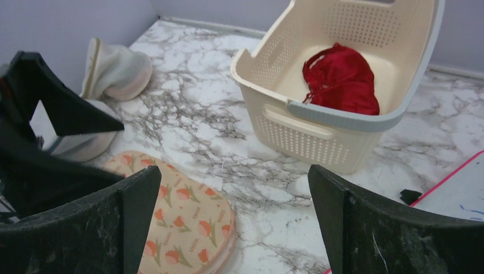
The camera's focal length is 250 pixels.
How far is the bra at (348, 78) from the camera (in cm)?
56.2
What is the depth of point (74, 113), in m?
0.29
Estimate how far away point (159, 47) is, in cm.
79.6
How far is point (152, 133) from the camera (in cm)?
60.5
